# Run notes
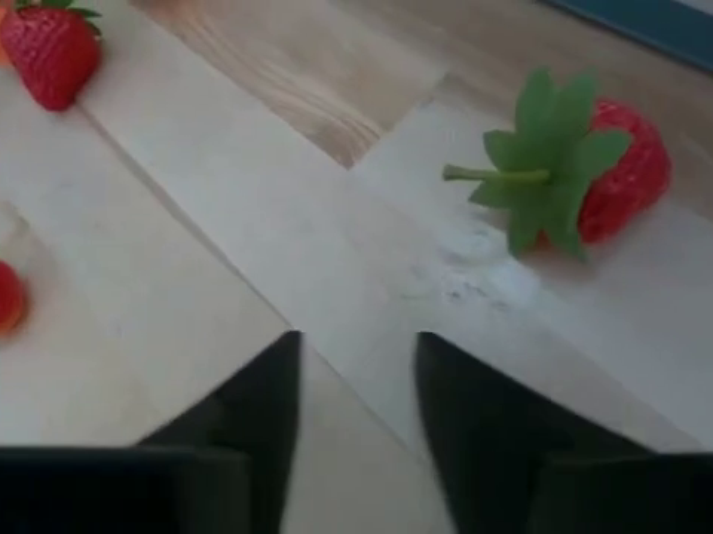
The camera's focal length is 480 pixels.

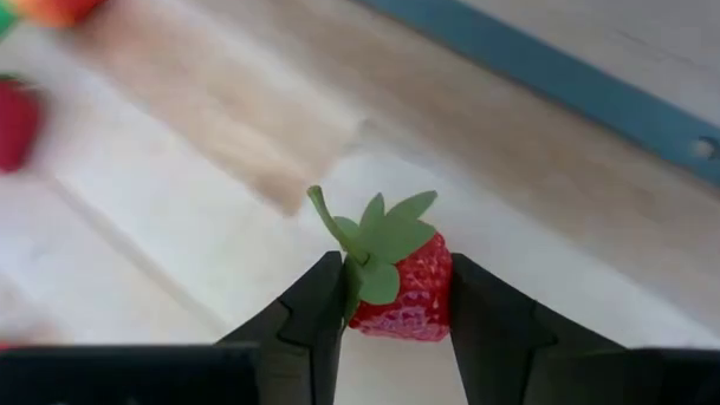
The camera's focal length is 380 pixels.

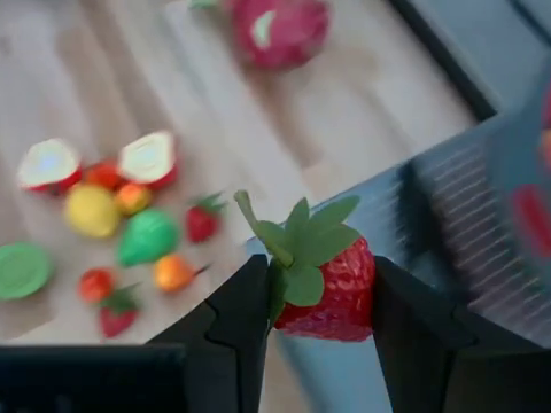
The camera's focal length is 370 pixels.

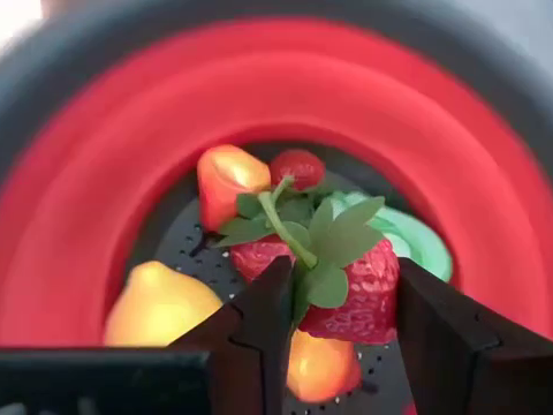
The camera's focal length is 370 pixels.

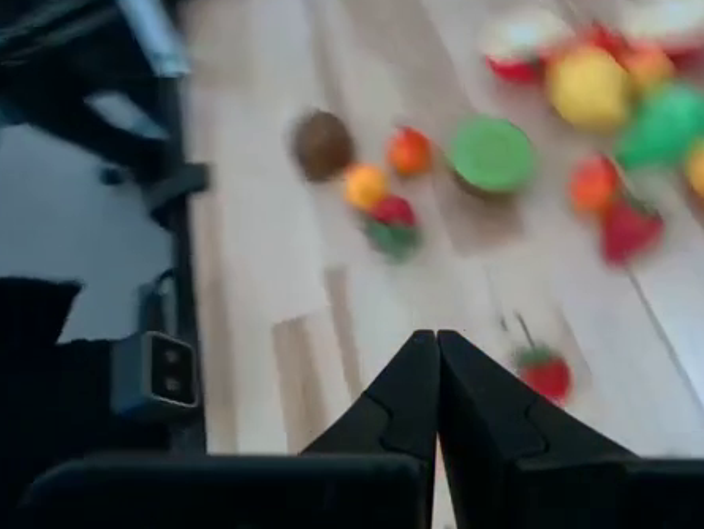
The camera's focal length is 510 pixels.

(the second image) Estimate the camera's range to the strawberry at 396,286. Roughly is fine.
The distance from the camera to the strawberry at 396,286 is 92 mm.
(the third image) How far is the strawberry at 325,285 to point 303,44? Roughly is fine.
The distance of the strawberry at 325,285 from point 303,44 is about 328 mm.
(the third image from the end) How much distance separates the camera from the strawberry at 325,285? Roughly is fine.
Looking through the camera, the strawberry at 325,285 is about 92 mm away.
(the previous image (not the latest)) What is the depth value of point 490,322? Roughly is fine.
The depth of point 490,322 is 63 mm.
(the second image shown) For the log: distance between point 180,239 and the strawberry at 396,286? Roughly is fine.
distance from point 180,239 to the strawberry at 396,286 is roughly 88 mm
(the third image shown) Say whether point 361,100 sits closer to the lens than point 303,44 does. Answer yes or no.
No.
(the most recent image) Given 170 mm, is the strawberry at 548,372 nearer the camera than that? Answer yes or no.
No.
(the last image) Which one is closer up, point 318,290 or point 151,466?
In the depth comparison of point 318,290 and point 151,466, the closer one is point 151,466.
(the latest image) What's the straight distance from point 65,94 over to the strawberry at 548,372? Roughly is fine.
Straight-line distance, point 65,94 to the strawberry at 548,372: 623 mm.
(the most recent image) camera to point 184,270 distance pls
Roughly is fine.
Point 184,270 is at a depth of 395 mm.
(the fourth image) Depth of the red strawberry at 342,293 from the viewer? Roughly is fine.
The range from the camera to the red strawberry at 342,293 is 89 mm.
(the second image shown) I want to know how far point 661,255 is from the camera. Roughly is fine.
The distance between the camera and point 661,255 comes out to 111 mm.
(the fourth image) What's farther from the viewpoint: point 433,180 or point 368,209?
Depth comparison of point 433,180 and point 368,209: the farther is point 433,180.
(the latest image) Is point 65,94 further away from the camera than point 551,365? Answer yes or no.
Yes.
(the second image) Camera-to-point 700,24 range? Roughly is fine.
The z-distance from the camera to point 700,24 is 117 mm.
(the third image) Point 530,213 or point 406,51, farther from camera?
Of the two, point 530,213 and point 406,51, the farther is point 406,51.
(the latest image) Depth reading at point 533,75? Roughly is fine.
In camera coordinates, point 533,75 has a depth of 338 mm.
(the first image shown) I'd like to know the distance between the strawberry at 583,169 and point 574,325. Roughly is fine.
Straight-line distance, the strawberry at 583,169 to point 574,325: 40 mm.
